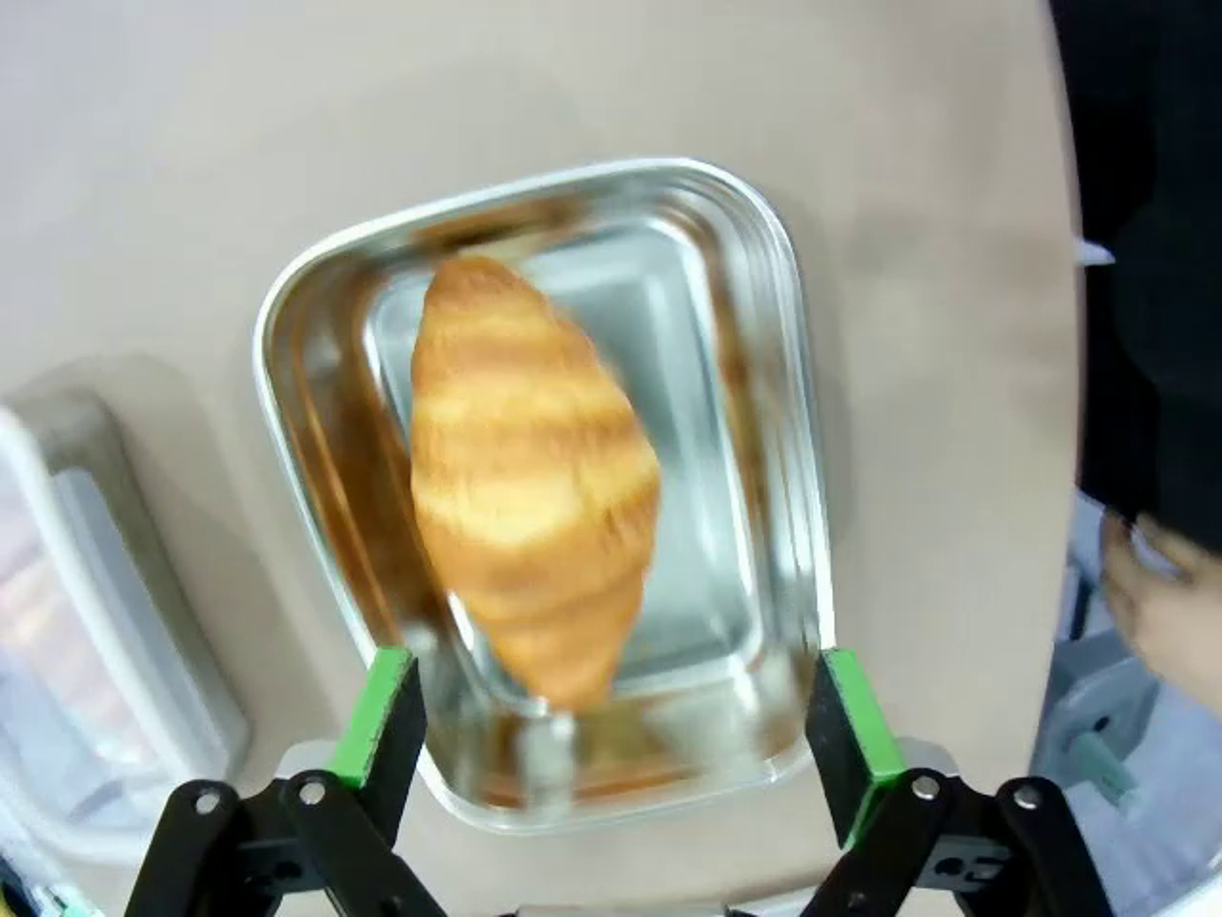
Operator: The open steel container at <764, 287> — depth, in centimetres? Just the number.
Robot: 15.7
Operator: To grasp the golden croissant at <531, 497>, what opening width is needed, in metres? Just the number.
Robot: 0.067
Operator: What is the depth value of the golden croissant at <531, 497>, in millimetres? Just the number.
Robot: 168
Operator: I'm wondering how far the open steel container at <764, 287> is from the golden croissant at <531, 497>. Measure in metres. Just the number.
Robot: 0.076
